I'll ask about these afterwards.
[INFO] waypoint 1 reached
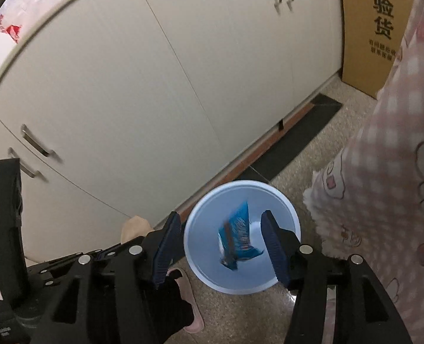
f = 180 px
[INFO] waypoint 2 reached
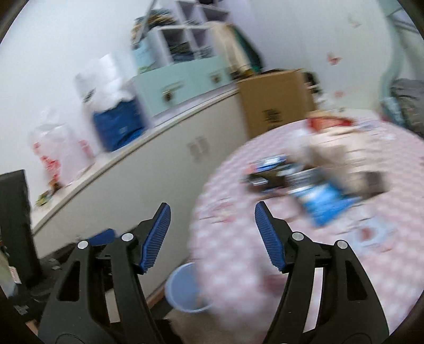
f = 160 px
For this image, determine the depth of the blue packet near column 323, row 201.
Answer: 0.160m
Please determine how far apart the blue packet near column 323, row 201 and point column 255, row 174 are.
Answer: 0.111m
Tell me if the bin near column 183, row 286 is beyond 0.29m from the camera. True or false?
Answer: true
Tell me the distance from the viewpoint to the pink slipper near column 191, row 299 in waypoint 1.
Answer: 0.524m
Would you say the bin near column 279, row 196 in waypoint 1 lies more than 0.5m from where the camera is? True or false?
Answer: false
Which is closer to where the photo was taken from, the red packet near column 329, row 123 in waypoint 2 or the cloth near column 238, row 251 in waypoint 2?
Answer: the cloth
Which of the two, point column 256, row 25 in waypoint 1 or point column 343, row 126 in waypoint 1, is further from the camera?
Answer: point column 343, row 126 in waypoint 1
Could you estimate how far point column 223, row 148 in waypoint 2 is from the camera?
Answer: 1.023m
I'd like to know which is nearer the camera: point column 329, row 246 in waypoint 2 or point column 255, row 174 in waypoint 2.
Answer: point column 329, row 246 in waypoint 2
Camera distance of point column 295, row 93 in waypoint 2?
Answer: 0.836m
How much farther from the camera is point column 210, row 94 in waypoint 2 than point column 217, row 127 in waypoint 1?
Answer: 0.512m
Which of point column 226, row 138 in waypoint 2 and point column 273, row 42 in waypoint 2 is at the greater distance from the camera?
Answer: point column 273, row 42 in waypoint 2
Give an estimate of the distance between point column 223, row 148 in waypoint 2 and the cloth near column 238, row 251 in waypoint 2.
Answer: 0.875m
